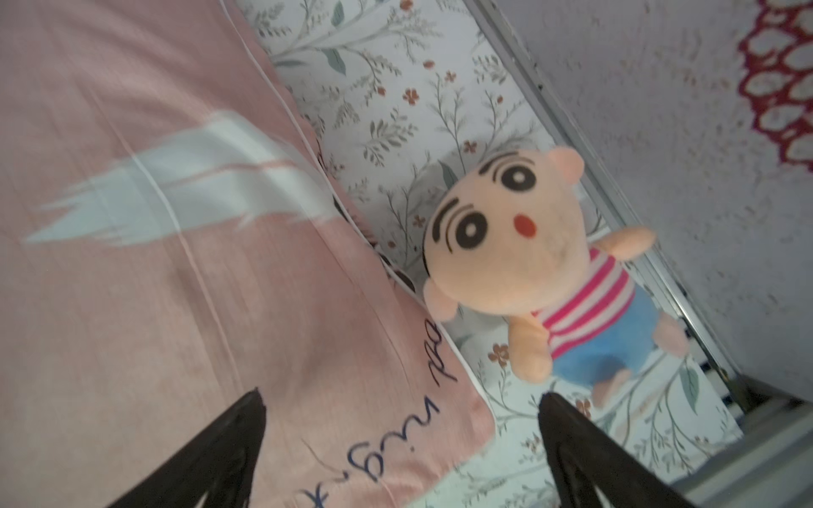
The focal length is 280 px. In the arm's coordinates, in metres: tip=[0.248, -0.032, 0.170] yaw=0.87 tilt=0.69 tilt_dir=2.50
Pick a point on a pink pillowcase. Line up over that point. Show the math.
Pink pillowcase: at (139, 154)
Where the gripper would land: (414, 355)
Offset right in the picture ≈ -0.124 m
Offset up in the picture ≈ 0.098 m
Picture right, in the arm's axes = (cos(yaw), sin(yaw)) = (cos(0.87), sin(0.87)) = (0.645, 0.764)
Picture up, in the arm's axes = (-sin(yaw), cos(yaw)) = (-0.764, 0.645)
Move = offset right · picture right + offset up · picture up = -0.124 · (0.645, 0.764) + 0.098 · (-0.764, 0.645) = (-0.155, -0.032) m
Goal = tip + move = (0.248, -0.032) + (-0.155, -0.032) = (0.093, -0.064) m
Length of the move = √((-0.155)² + (-0.032)²) = 0.158 m
Lined up to begin with (within 0.02 m)? 0.158 ≥ 0.02, so no
